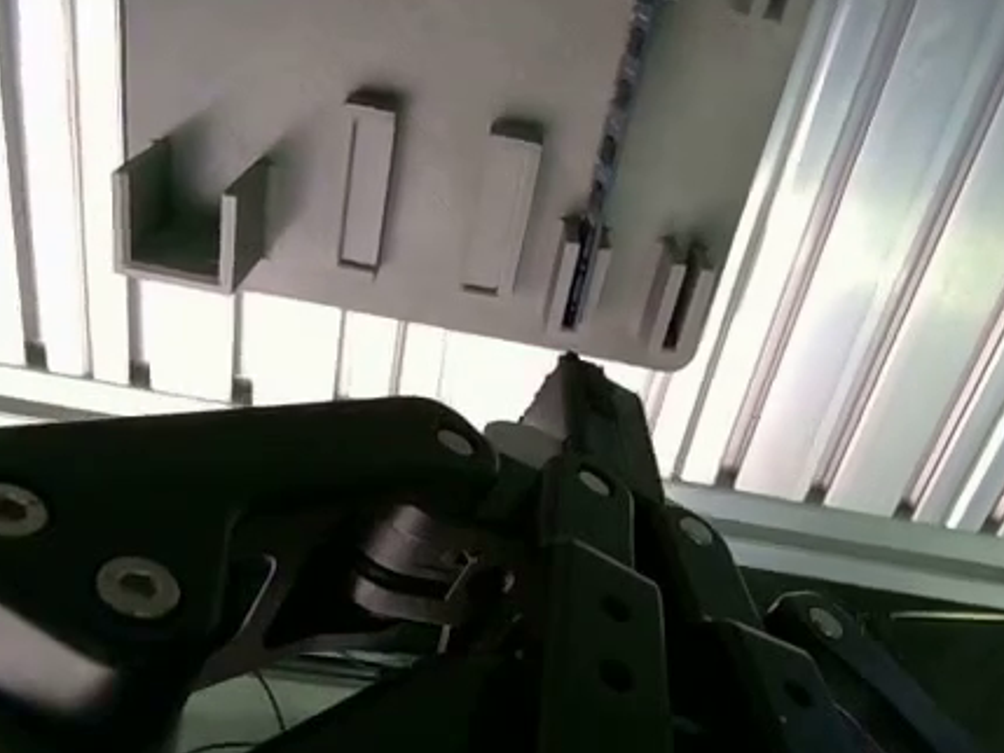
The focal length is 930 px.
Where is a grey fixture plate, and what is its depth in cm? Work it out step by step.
Pixel: (485, 36)
Edge pixels: (129, 149), (759, 149)
Size in pixels = 759 - 129 = 630 px
Physical size ~ 21.0 cm
Distance from the camera = focal length * physical size / size in pixels = 930 * 21.0 / 630 = 31.0 cm
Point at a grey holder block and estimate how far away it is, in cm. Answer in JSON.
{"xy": [167, 239], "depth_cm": 30.9}
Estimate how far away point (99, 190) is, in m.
0.323
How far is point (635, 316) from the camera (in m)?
0.337
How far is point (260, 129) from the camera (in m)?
0.304
